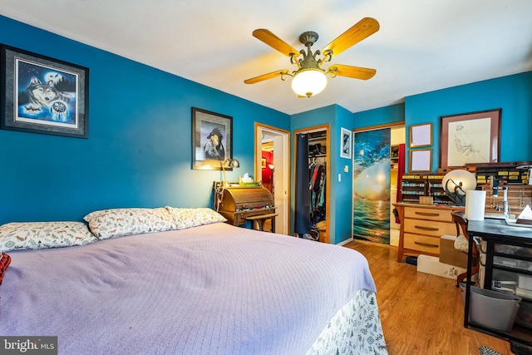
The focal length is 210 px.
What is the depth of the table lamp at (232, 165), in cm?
298.4
